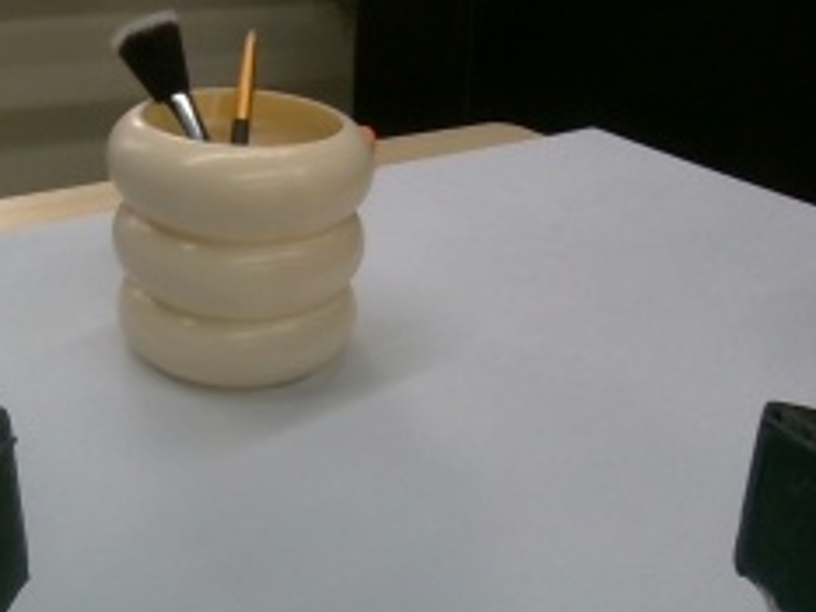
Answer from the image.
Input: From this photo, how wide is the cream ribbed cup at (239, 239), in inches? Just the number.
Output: 3.7
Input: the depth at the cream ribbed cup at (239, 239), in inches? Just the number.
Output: 10.6
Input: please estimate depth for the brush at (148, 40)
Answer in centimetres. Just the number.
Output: 28.4
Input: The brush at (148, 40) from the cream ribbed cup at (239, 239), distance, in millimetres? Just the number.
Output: 87
